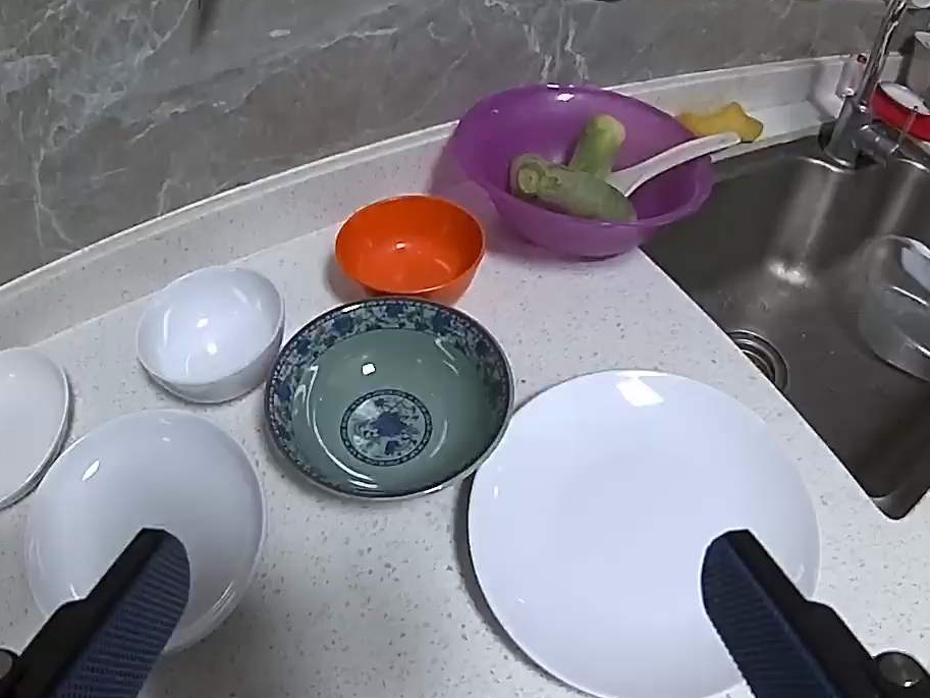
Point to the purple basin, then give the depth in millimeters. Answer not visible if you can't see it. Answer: 591,235, 469 mm
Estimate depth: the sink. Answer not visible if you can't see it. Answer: approx. 776 mm
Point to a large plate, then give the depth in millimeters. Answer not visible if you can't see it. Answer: 639,532, 371 mm
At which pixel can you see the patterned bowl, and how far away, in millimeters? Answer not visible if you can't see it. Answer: 388,396, 428 mm
